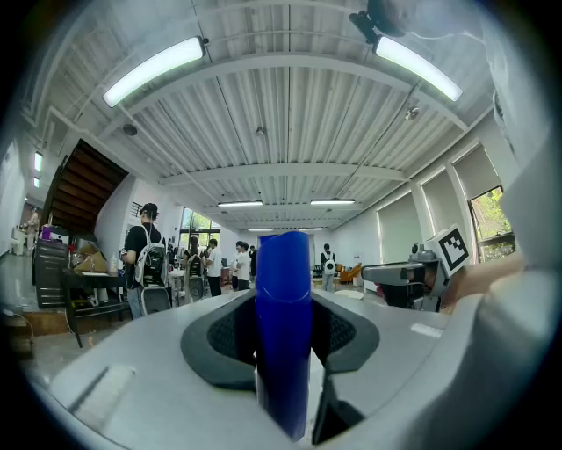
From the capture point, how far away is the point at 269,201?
397.5 cm

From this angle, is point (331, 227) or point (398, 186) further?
point (331, 227)

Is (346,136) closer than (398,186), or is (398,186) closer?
(346,136)

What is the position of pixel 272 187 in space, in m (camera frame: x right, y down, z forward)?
(-0.213, -0.908, 3.166)

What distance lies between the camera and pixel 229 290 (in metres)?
4.294

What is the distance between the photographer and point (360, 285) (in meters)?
4.284

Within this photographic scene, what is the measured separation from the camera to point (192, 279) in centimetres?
218.7

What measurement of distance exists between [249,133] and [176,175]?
196.3 cm

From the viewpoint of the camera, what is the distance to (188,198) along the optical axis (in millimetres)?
3302

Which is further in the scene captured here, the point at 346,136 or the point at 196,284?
the point at 196,284

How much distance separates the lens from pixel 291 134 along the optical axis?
1.669m

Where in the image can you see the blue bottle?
(284, 334)

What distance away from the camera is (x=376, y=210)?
3.733 metres

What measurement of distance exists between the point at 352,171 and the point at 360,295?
9.035 feet

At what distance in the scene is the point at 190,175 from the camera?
231.5 centimetres

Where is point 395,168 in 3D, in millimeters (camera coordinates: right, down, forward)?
(2471, -1223, 2214)

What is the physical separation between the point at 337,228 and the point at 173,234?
8.488 meters

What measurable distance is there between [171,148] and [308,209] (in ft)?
12.835
